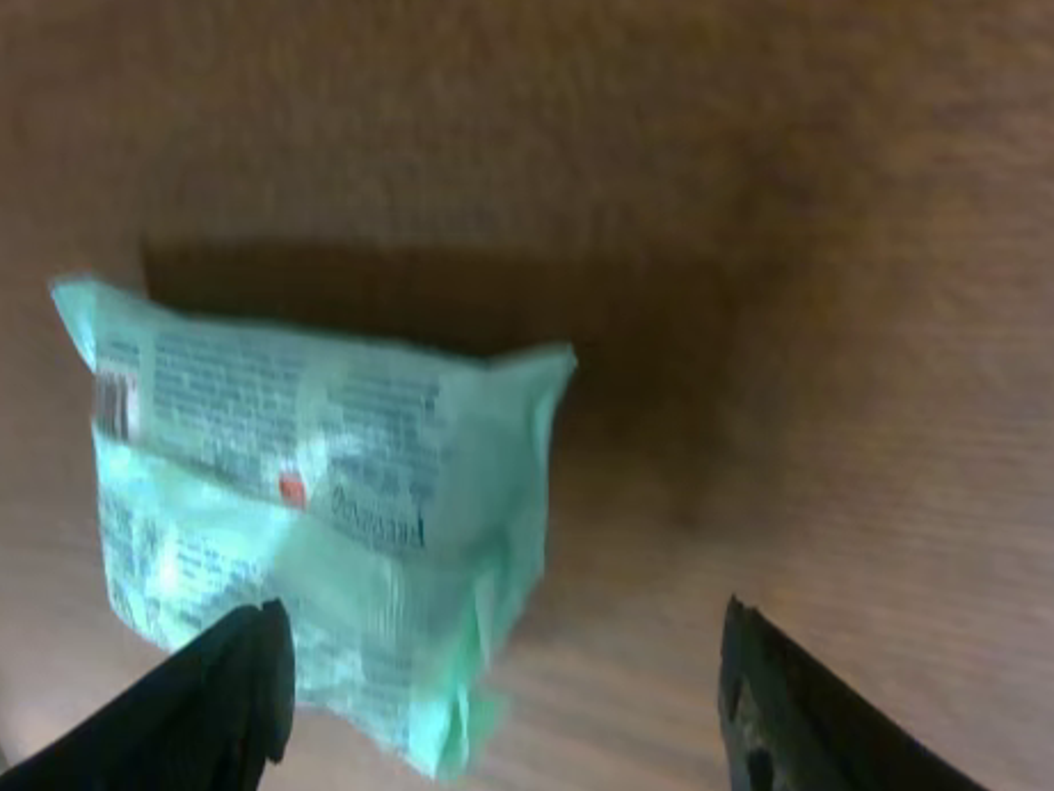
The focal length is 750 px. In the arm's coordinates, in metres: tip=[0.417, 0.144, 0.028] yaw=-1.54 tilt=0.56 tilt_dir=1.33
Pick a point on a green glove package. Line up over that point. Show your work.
Green glove package: pixel (323, 462)
Where the gripper would land: (554, 582)
Offset right in the picture ≈ -0.034 m
Offset up in the picture ≈ 0.016 m
Picture right, in the arm's axes = (cos(yaw), sin(yaw)) = (cos(-1.54), sin(-1.54)) = (0.031, -1.000)
Picture up, in the arm's axes = (-sin(yaw), cos(yaw)) = (1.000, 0.031)
Move = offset right × picture right + offset up × picture up = -0.034 × (0.031, -1.000) + 0.016 × (1.000, 0.031) = (0.015, 0.034) m
Target = tip + move = (0.417, 0.144) + (0.015, 0.034) = (0.432, 0.178) m
Distance to move = √(0.015² + 0.034²) = 0.037 m
Lined up before the move (within 0.02 m)? 0.037 ≥ 0.02, so no
